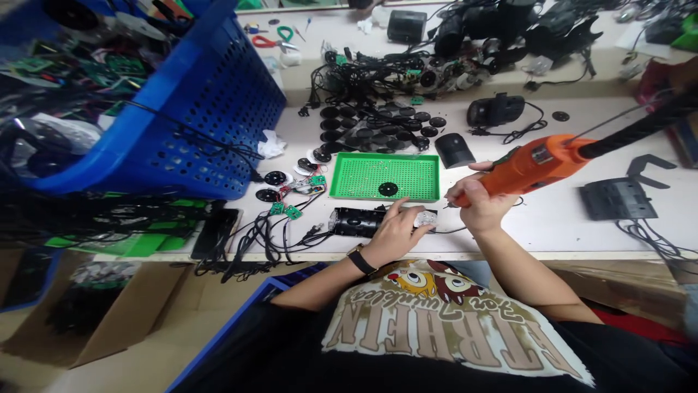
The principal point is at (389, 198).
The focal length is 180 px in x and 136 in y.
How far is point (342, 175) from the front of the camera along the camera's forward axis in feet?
1.42

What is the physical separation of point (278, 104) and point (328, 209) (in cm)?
42.1

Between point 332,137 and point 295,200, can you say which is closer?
point 295,200

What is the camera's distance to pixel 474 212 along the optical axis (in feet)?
0.68

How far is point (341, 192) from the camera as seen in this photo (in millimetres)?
420

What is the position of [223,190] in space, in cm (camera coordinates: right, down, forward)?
(-35.7, -2.2, 37.8)

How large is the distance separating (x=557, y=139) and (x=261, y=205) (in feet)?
1.75

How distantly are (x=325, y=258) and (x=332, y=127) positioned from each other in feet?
1.45

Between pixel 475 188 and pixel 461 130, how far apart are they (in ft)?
1.26

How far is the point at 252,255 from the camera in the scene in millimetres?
384

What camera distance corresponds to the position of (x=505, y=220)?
40.4 centimetres

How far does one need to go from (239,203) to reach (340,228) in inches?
10.92

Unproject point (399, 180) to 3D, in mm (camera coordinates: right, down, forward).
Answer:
(25, -57, 420)

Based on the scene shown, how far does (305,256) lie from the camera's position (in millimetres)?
379

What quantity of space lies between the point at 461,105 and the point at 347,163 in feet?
1.30

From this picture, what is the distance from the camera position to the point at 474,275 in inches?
17.67

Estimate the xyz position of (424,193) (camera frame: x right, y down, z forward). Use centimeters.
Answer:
(8.2, -1.4, 41.0)

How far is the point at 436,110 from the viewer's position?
50.3cm

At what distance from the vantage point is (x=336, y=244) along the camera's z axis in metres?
0.39
